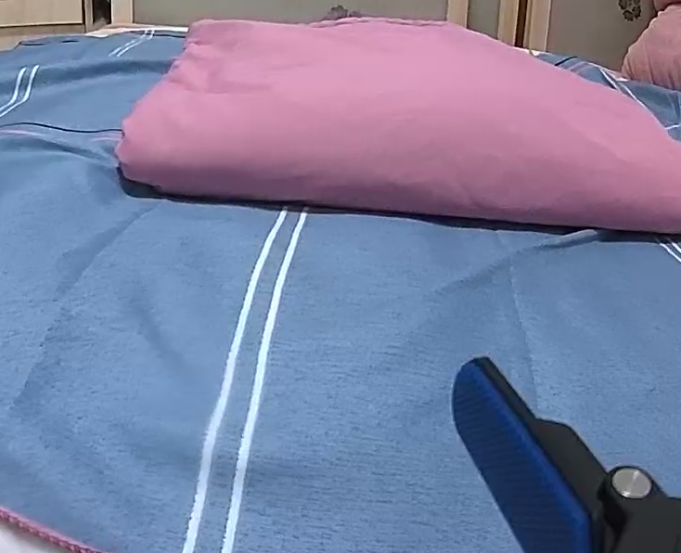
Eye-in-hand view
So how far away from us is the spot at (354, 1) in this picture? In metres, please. It's 1.190 m away.
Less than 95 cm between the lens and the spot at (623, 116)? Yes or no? Yes
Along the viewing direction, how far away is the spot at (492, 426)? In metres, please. It's roughly 0.105 m from the lens.
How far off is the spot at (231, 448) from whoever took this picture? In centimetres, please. The camera is 21.4 cm from the spot at (231, 448).
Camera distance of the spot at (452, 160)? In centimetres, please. About 37.8 cm from the camera.
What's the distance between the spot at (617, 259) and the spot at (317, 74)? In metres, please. About 0.262 m.
